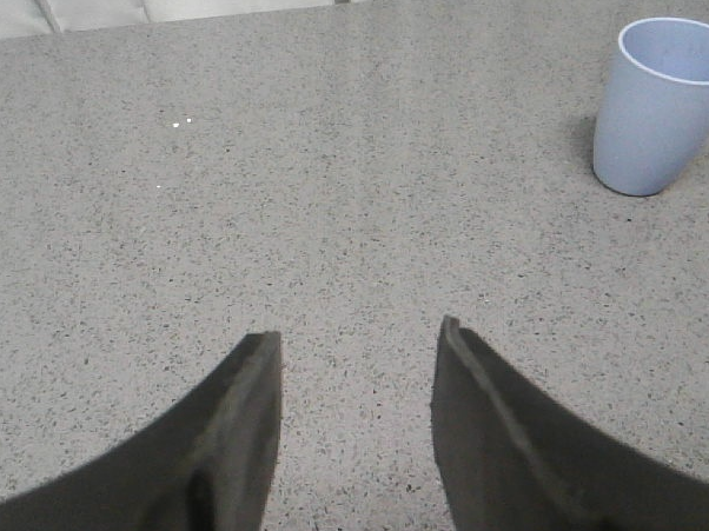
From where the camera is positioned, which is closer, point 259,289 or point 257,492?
point 257,492

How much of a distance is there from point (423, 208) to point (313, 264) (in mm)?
93

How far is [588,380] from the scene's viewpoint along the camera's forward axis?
333 mm

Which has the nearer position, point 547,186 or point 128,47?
point 547,186

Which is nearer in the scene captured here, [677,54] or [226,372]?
[226,372]

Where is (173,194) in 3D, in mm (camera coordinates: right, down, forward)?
(-136, -53, 435)

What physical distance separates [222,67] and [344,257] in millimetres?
265

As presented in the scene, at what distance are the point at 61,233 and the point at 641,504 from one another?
42.6cm

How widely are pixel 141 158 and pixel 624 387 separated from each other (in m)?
0.381

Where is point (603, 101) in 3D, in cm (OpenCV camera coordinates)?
(17.2, -11.3, 39.6)

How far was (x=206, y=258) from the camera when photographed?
0.395 m

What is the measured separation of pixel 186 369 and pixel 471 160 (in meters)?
0.262

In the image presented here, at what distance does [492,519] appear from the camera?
8.7 cm

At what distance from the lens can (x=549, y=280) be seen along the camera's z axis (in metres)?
0.377

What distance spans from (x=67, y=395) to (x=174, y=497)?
30.6cm

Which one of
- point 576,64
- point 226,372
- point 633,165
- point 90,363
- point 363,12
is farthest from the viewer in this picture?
point 363,12

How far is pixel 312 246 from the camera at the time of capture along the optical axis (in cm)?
39.9

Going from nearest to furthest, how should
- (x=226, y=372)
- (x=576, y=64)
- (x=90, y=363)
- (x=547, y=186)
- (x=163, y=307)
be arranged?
1. (x=226, y=372)
2. (x=90, y=363)
3. (x=163, y=307)
4. (x=547, y=186)
5. (x=576, y=64)

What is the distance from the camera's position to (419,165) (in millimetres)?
450

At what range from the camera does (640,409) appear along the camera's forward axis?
32.2cm

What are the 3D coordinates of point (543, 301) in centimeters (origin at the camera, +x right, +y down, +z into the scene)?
(11.9, 2.3, 36.7)

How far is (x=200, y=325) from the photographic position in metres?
0.361

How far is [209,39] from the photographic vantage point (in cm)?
57.4
